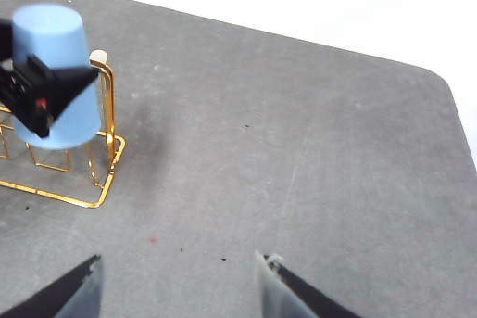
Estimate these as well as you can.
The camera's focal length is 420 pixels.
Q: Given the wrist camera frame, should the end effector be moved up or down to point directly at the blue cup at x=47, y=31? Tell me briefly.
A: The gripper should go up.
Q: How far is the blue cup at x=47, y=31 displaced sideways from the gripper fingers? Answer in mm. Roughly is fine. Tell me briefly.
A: 111 millimetres left to line up with the blue cup at x=47, y=31.
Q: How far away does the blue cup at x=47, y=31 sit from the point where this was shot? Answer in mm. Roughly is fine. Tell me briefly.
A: Maybe 334 millimetres.
